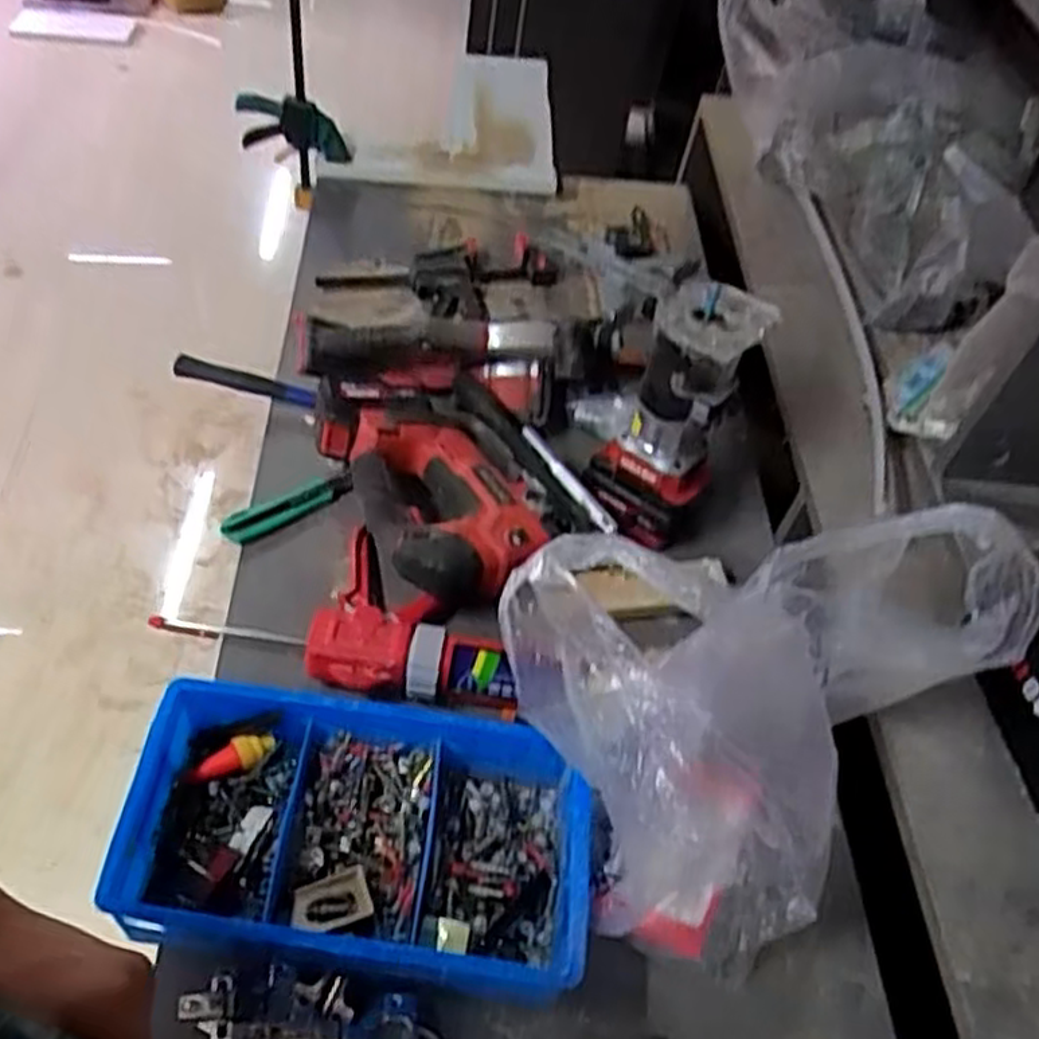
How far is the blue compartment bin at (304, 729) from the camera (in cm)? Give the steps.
Edge pixels: (116, 818), (591, 890)
True span ≈ 37.9 cm
Span in the image = √((591 − 116)² + (890 − 818)²) = 480 px
Focal length ≈ 910 px
Depth = focal length × true span ÷ span in the image = 910 × 37.9 ÷ 480 = 71.9 cm
